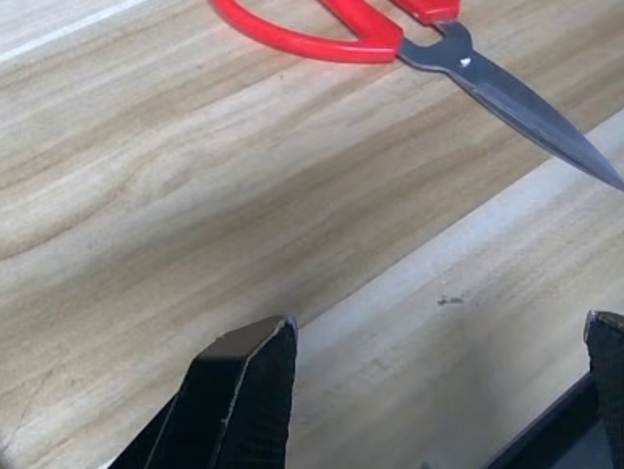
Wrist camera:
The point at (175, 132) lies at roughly 0.201 m from the camera.
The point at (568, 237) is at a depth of 0.176 m.
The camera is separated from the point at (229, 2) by 0.225 m.
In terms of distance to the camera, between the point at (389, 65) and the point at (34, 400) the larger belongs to the point at (389, 65).
